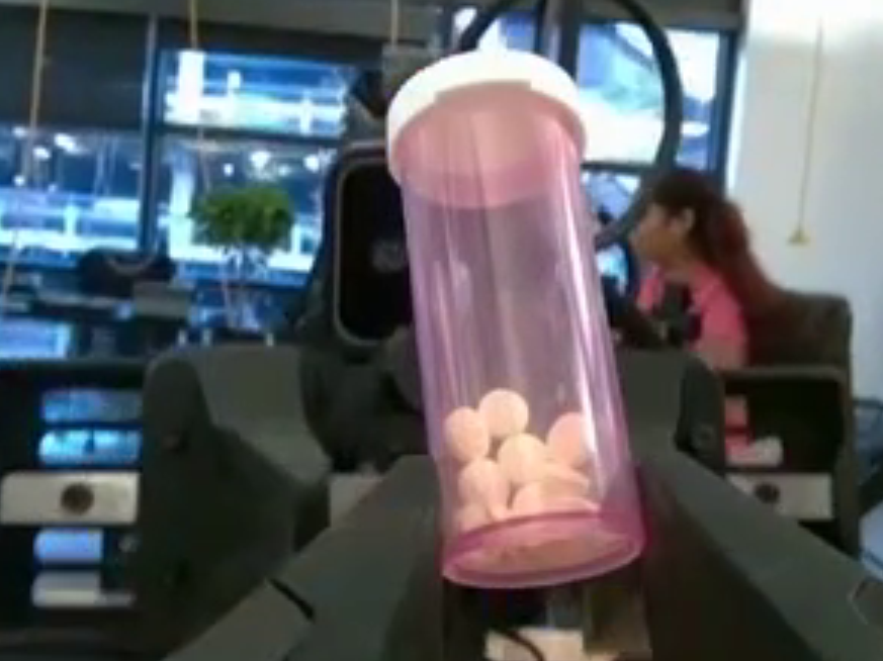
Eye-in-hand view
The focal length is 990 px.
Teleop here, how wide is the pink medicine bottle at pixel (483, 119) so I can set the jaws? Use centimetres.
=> 2.1
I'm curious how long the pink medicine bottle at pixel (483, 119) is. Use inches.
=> 2.5
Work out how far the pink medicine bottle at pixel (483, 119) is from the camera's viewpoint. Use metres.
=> 0.117
